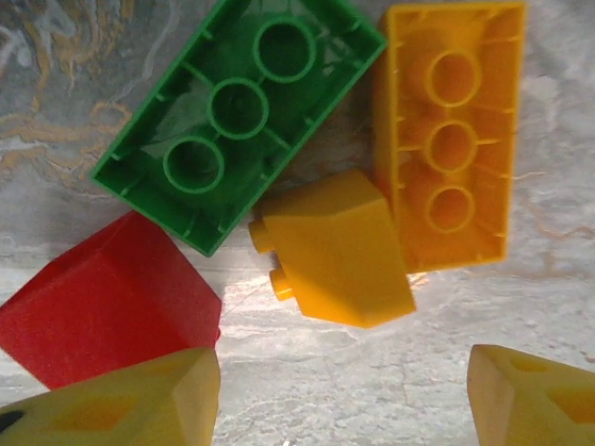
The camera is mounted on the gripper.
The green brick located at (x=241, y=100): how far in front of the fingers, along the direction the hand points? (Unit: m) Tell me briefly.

It's 0.029 m.

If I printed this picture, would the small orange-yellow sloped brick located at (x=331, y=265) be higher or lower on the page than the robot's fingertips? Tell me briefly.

In the picture, the small orange-yellow sloped brick located at (x=331, y=265) appears higher than the robot's fingertips.

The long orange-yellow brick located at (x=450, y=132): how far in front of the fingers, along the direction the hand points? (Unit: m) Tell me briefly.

It's 0.035 m.

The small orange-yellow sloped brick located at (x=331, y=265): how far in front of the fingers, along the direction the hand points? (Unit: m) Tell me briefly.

It's 0.014 m.

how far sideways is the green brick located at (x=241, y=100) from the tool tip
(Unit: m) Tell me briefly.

It comes to 0.024 m to the left.

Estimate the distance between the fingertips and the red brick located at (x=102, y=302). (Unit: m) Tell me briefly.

Distance is 0.054 m.

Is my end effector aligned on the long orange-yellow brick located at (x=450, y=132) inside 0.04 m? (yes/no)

no

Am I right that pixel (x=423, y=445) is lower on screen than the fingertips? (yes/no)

Yes.

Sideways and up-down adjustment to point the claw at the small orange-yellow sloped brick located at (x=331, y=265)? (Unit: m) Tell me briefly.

Shift 0.003 m to the left and 0.018 m up.

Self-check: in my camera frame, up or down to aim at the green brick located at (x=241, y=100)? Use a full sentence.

Shift up, then it points at the green brick located at (x=241, y=100).

